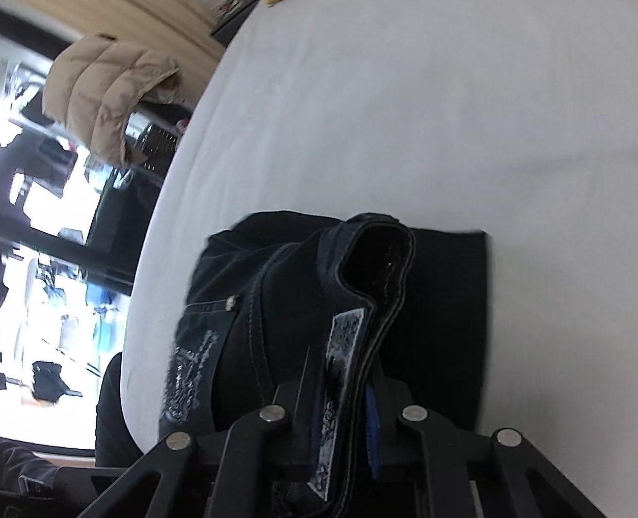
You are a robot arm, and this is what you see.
pixel of the beige jacket:
x=105, y=92
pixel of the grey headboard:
no grey headboard visible
